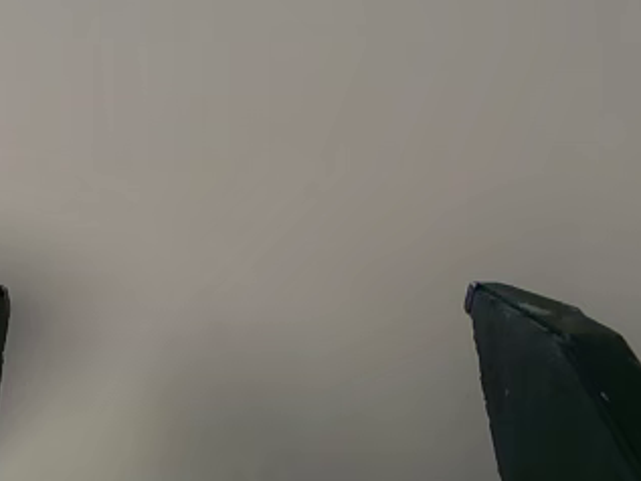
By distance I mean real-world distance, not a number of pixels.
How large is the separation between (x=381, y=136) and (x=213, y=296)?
0.065 meters

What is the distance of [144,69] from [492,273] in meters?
0.115

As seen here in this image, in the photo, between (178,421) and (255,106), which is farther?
(255,106)

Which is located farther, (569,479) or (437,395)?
(437,395)

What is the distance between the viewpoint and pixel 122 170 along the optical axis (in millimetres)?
222

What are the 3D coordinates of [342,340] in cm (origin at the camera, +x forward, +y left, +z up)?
(20.6, -0.5, -2.5)

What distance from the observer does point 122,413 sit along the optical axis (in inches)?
7.70

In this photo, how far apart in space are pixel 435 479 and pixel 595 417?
10.7 centimetres

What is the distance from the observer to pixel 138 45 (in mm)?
239

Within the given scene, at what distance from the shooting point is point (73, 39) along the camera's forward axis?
0.783 feet

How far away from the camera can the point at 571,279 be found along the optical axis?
215 millimetres

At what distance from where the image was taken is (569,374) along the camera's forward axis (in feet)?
0.324

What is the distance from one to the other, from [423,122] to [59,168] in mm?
104

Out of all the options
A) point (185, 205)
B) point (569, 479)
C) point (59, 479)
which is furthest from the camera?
point (185, 205)

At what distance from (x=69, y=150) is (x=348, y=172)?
0.262ft

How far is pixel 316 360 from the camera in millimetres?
203

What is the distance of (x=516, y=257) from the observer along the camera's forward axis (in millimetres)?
216

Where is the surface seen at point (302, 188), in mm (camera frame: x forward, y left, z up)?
(222, 6, 14)

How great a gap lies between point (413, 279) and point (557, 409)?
112 millimetres

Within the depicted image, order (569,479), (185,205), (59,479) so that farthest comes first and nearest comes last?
(185,205)
(59,479)
(569,479)

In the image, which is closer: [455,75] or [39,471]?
[39,471]

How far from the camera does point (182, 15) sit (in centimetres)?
24.3

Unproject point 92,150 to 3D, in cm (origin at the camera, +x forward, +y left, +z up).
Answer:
(22.4, 6.6, 2.6)
